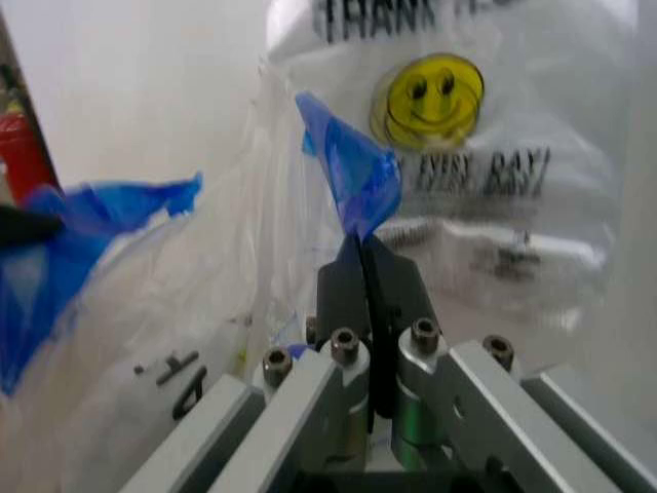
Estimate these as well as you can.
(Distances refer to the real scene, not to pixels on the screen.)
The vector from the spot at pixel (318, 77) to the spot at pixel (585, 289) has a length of 29.9 cm.
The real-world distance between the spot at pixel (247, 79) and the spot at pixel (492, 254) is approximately 35.7 cm.
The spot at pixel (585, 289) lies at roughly 30.1 cm from the camera.
